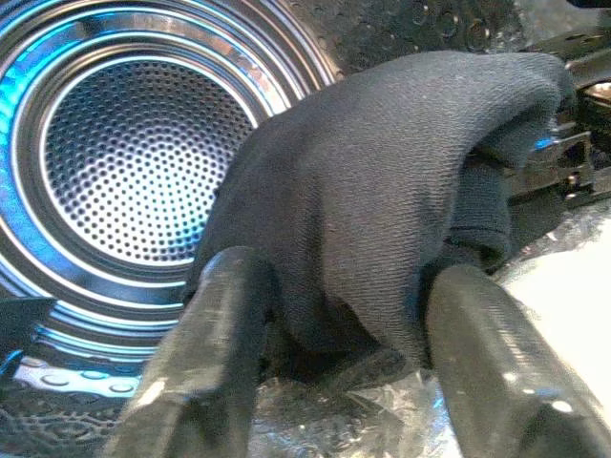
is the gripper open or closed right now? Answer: partly open
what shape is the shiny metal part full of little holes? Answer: round
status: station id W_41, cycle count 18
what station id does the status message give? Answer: the station id is W_41.
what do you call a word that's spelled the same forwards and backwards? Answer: it's called a palindrome.
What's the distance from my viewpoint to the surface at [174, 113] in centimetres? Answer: 59.0 cm
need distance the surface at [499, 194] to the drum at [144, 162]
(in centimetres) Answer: 56.7 cm
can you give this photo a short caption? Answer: dark fabric beside a perforated metal drum
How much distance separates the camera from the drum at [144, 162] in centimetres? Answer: 57.6 cm
